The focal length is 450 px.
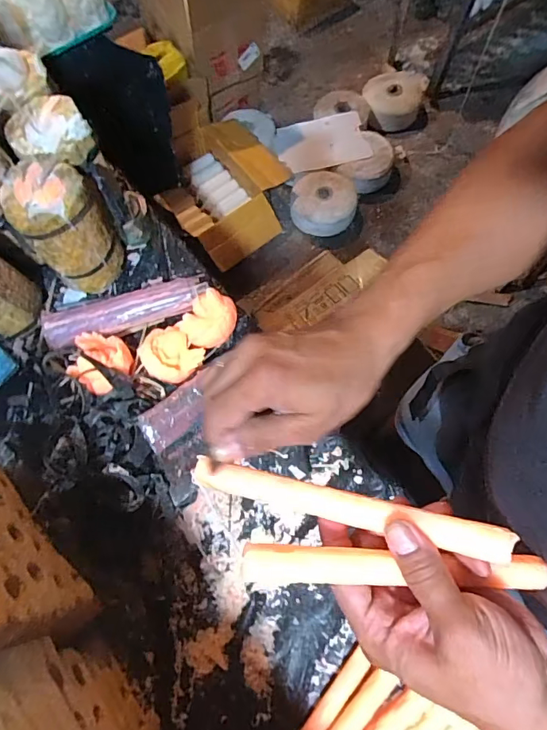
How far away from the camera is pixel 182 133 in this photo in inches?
53.18

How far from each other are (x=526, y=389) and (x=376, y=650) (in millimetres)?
182

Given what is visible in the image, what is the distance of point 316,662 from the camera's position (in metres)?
0.474

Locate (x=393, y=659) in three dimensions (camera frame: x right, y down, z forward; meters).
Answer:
(0.065, 0.159, 0.241)

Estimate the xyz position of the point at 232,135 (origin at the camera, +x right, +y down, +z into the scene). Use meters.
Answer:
(-0.129, -0.731, 1.419)

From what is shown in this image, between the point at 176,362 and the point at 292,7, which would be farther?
the point at 292,7

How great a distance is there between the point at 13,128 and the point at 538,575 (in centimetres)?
65.9

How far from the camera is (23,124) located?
515 mm

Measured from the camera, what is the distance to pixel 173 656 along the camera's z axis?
1.578 feet

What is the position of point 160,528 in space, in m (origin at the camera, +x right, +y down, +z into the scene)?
(-0.132, 0.189, 0.517)

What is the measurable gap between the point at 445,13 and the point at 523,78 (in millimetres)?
455

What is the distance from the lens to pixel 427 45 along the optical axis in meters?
1.743

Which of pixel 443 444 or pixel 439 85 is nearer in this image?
pixel 443 444

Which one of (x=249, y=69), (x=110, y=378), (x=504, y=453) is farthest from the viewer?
(x=249, y=69)

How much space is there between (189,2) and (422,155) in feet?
2.874

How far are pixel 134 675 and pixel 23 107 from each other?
0.654 metres

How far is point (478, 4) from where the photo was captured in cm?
144.3

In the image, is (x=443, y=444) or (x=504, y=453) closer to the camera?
(x=504, y=453)

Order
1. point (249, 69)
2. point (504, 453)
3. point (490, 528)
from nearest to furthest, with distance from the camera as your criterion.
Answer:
1. point (490, 528)
2. point (504, 453)
3. point (249, 69)

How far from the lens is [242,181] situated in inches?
55.31

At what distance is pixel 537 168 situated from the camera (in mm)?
317

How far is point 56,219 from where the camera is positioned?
48.5cm

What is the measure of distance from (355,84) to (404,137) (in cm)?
31.3
